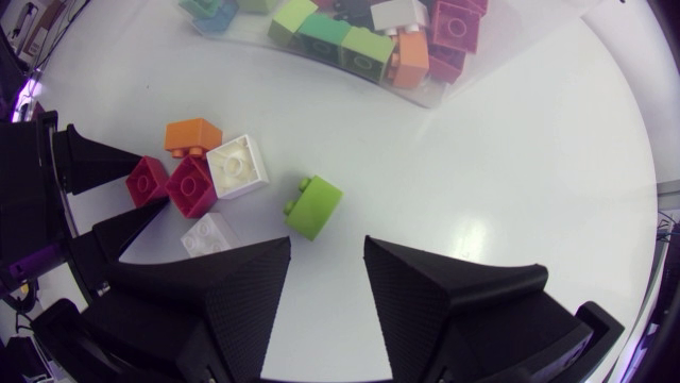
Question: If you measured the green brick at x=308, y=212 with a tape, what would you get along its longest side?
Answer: 2.9 cm

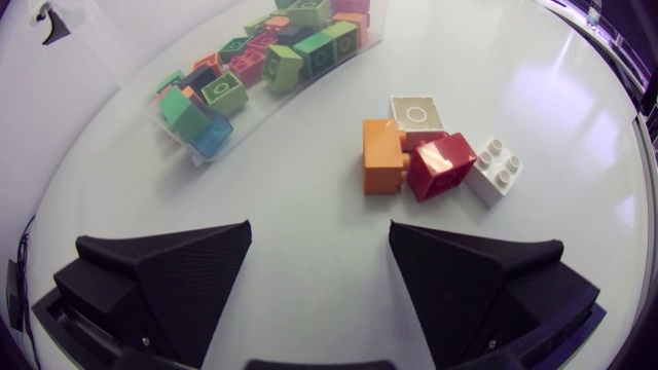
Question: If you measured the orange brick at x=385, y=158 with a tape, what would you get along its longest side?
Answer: 4.1 cm

